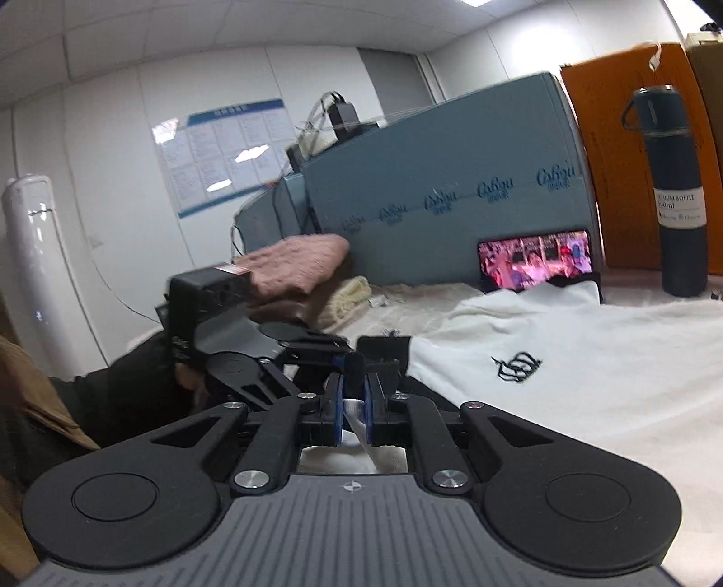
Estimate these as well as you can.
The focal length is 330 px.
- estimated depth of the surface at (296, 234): 75 centimetres.
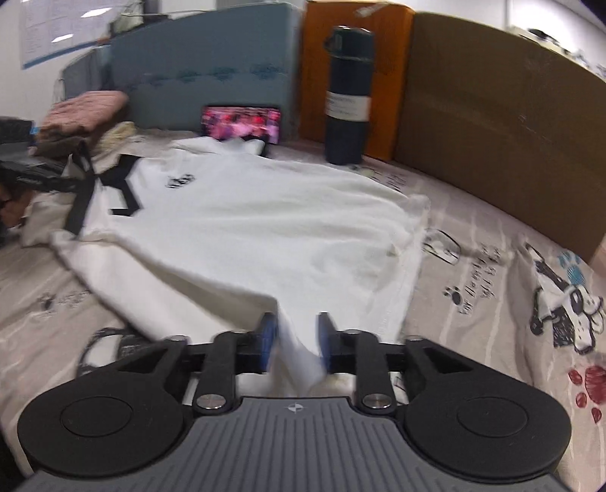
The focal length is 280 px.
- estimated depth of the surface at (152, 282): 21 centimetres.
